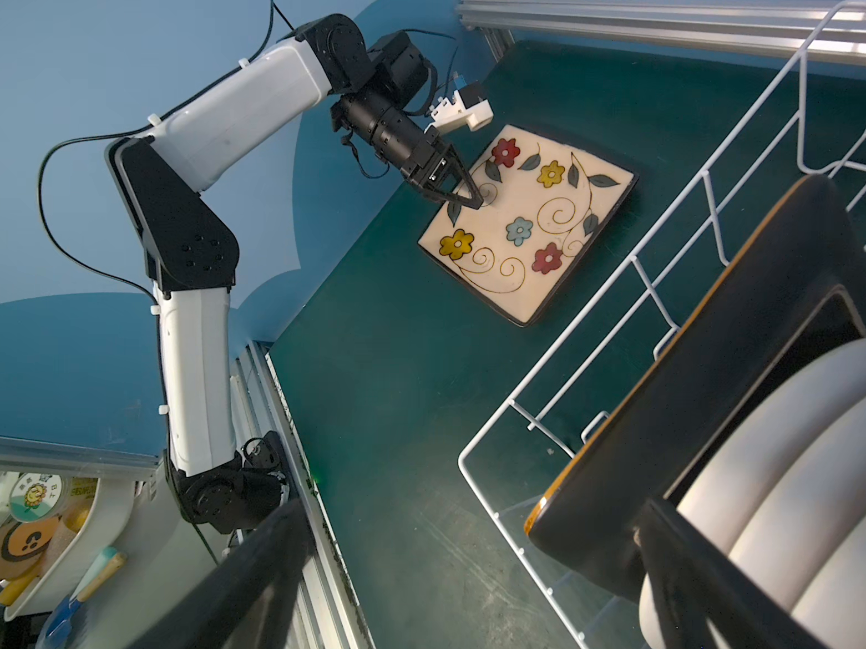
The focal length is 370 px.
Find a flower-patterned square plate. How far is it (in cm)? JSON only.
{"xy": [511, 248], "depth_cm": 47.4}
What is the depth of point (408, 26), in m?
0.631
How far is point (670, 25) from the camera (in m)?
0.409
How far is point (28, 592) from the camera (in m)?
0.622
